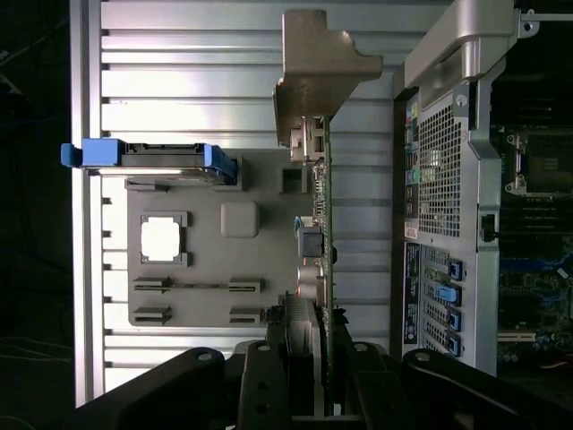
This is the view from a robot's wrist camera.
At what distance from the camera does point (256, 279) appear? about 16 inches
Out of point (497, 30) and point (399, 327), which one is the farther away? point (399, 327)
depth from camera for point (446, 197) about 12 inches
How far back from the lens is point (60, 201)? about 51 inches
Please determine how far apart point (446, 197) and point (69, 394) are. about 62 inches
